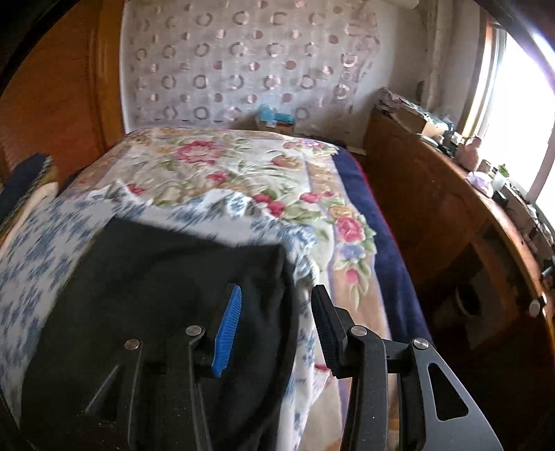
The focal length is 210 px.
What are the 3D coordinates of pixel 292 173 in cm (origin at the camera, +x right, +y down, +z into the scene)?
(6.3, -25.8, 88.8)

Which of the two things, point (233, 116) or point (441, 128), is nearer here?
point (441, 128)

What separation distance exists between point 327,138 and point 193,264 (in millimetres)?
1851

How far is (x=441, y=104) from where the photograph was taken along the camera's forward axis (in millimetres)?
1110

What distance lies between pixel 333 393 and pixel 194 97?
6.704 feet

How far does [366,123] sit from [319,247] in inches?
64.81

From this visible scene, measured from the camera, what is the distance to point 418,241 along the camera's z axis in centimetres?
110.8

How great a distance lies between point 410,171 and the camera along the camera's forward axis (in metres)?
1.183

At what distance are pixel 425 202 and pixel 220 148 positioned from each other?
1.184 m

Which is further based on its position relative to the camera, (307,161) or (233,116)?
(233,116)

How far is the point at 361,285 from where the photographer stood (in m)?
0.521

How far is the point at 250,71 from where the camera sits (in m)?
1.369

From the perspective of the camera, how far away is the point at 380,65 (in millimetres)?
1269

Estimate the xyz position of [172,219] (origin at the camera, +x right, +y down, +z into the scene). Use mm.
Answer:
(-138, -20, 261)

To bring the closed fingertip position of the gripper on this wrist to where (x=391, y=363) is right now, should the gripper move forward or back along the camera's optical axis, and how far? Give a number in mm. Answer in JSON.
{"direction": "back", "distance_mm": 65}

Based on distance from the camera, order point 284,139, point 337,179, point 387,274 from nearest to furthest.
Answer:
point 387,274
point 337,179
point 284,139

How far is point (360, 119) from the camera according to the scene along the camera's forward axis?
1643mm

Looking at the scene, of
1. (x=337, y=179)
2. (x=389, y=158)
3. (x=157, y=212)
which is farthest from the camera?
(x=389, y=158)

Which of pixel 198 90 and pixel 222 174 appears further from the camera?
pixel 198 90

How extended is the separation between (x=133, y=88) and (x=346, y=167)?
1977mm

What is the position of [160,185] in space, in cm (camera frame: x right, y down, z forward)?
(-43.5, -18.5, 70.9)

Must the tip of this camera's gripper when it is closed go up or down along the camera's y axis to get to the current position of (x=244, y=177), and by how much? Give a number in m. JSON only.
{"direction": "up", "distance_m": 0.255}

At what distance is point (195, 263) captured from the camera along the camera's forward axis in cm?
21.4

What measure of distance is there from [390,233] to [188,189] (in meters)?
0.723

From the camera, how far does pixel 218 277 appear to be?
0.667 feet

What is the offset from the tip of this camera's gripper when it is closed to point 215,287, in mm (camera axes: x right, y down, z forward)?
(-59, 13, 65)

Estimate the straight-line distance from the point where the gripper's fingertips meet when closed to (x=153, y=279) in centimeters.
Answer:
14.0
